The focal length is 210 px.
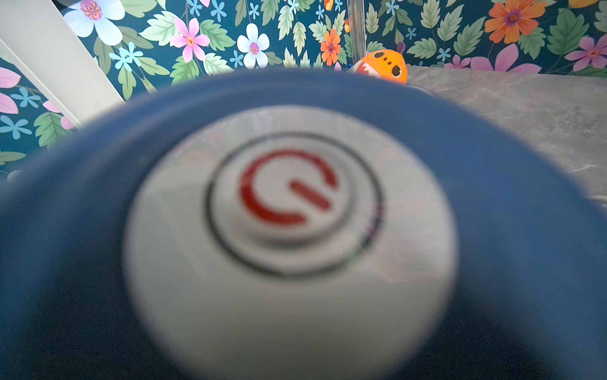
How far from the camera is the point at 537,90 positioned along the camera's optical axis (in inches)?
15.55

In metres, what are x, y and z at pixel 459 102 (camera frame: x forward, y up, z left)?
(0.439, 0.173, -0.346)

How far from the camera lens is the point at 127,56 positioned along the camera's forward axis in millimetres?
378

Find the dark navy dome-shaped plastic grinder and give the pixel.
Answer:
(509, 231)

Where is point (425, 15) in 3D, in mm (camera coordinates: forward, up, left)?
(534, 415, -333)

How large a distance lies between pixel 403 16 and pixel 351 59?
0.168 metres

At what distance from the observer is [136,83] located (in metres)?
0.397

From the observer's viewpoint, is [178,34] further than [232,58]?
No

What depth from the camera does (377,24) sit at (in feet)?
2.047

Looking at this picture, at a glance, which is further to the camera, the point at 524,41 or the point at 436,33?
the point at 436,33

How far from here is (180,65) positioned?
0.429 meters

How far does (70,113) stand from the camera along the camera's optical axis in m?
0.252

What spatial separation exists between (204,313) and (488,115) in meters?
0.537

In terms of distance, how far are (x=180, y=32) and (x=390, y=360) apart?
1.776ft

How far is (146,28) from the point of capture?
0.379 meters

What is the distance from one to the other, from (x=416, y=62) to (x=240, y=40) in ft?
1.627

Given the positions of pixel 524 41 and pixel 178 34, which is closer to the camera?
pixel 178 34

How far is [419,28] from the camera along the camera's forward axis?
1.827ft
